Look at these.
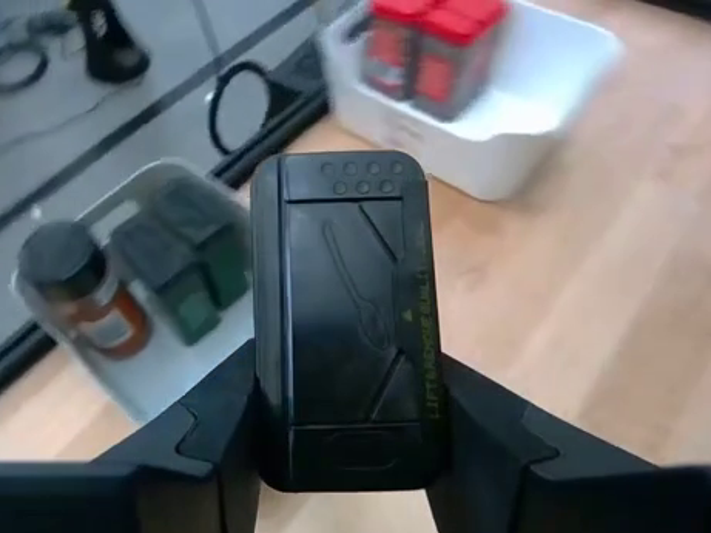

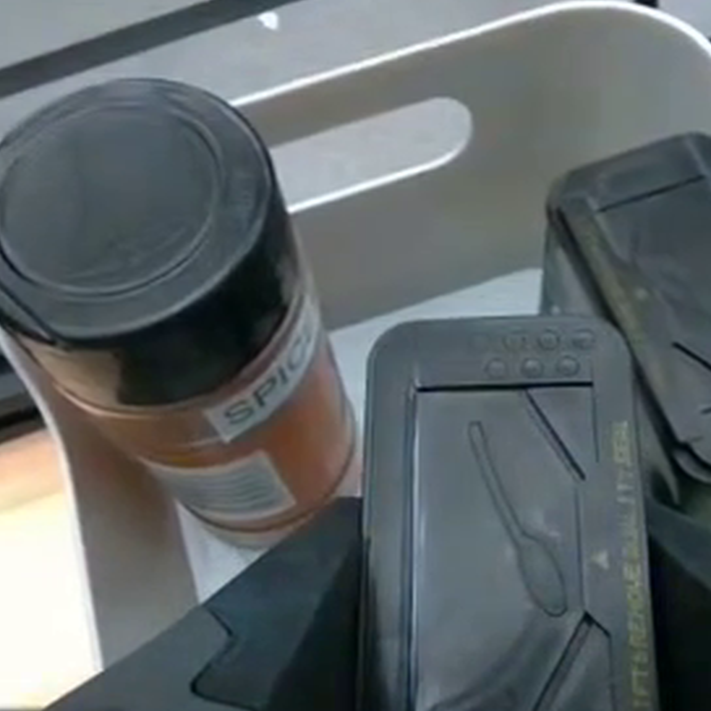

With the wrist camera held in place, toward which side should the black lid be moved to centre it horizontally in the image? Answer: right
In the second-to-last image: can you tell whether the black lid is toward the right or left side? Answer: left
